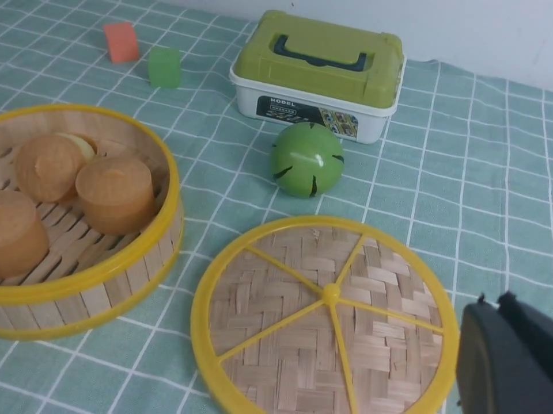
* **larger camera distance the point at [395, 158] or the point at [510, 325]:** the point at [395, 158]
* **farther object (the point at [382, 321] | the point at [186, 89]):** the point at [186, 89]
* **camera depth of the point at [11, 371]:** 41.2 cm
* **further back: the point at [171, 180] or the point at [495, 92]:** the point at [495, 92]
